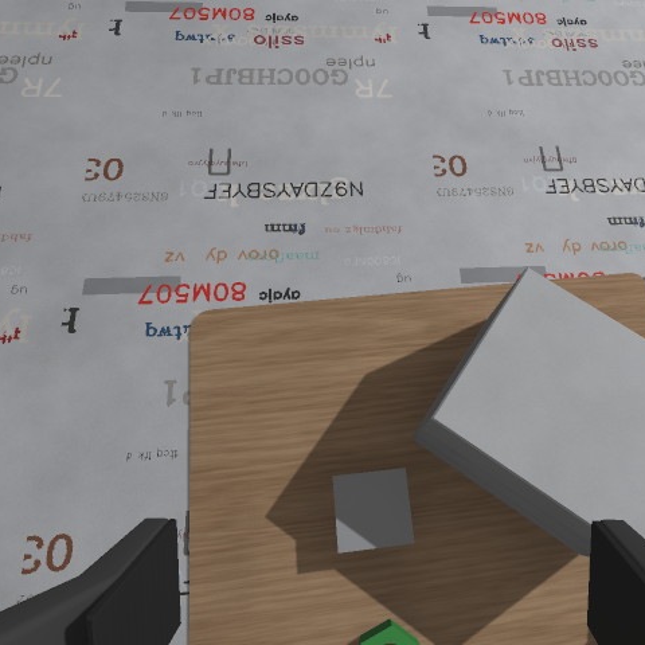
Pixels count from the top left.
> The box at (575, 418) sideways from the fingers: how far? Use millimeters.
Right 74 millimetres
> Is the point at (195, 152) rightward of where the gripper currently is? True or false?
False
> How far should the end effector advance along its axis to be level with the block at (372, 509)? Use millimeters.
115 millimetres
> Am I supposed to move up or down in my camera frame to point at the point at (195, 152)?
Up
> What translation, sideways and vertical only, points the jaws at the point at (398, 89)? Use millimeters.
Right 9 millimetres, up 181 millimetres
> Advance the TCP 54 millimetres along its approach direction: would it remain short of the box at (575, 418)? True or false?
True
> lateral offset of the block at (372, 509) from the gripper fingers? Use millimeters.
Left 5 millimetres
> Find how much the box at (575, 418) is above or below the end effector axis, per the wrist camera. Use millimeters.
Up 5 millimetres
